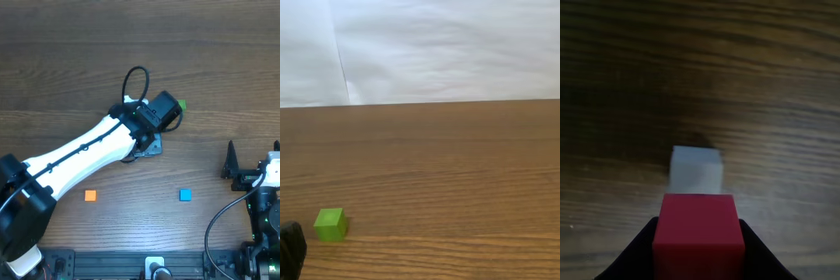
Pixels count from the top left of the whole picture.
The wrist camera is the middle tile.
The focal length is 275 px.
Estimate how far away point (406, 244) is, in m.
0.308
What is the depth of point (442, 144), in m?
0.483
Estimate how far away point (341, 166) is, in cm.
44.4
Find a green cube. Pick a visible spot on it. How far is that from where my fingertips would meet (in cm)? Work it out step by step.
Where the fingertips would meet: at (438, 238), depth ≈ 9.9 cm
Green cube: at (330, 224), depth ≈ 30.7 cm
Forward = object depth − fingertip depth = 30.7 − 9.9 = 20.8 cm
Right of the fingertips ≈ -12.0 cm
Down from the fingertips ≈ 4.8 cm
Total distance = √(forward² + right² + down²) = √(20.8² + (-12.0)² + 4.8²) = 24.5 cm
